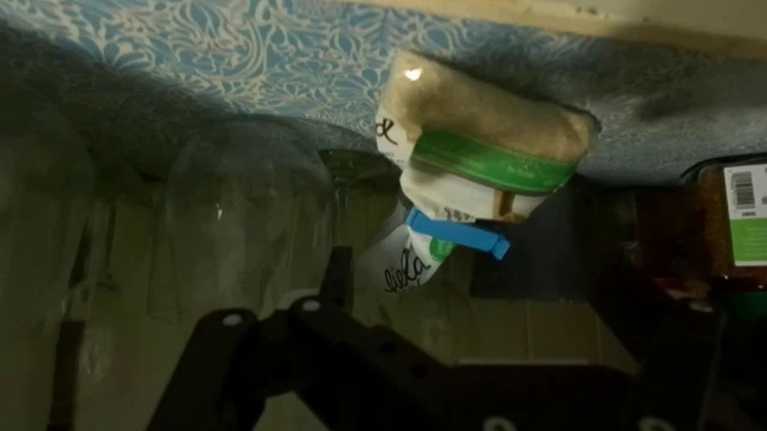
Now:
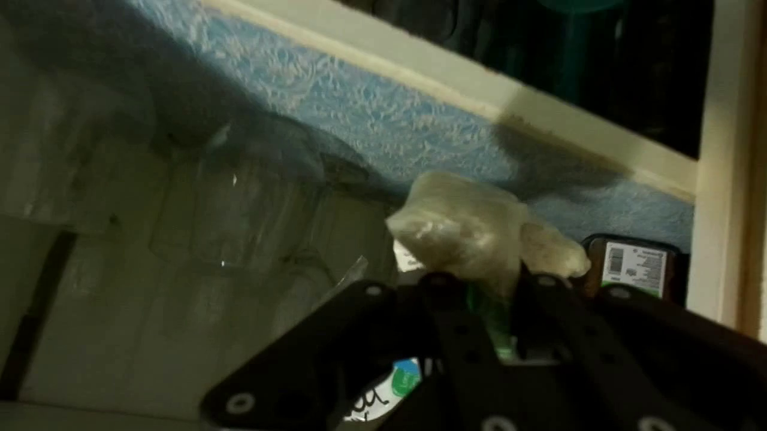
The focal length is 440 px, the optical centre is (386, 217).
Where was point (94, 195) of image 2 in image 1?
[42, 279]
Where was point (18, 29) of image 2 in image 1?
out of view
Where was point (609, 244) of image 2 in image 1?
[727, 170]
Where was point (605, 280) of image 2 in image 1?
[734, 219]
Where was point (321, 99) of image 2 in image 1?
[288, 73]
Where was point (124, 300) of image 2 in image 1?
[153, 375]
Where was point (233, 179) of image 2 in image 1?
[218, 211]
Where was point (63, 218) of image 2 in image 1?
[6, 320]
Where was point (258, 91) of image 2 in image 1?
[206, 89]
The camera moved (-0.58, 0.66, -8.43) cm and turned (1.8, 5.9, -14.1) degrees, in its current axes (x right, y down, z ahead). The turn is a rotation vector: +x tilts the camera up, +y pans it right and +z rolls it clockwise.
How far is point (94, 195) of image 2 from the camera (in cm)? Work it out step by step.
In image 1: (42, 279)
Lens distortion: small
Without the rotation = (42, 279) rotated by (-1.8, -5.9, 14.1) degrees = (-45, 199)
Disparity in x = -45 − 94 = -139 px
Pixels from centre = -45 − 386 = -431 px
Depth = (focal length × move right − pixels from centre × move ahead) ÷ disparity = (440 × (-0.58) − (-431) × (-8.43)) ÷ (-139) = (-255.2 − 3633.33) ÷ (-139) = -3888.53 ÷ (-139) = 28.0 cm
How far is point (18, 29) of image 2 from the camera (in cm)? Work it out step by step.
In image 1: out of view, so can't triangulate
Estimated depth ≈ 24.6 cm
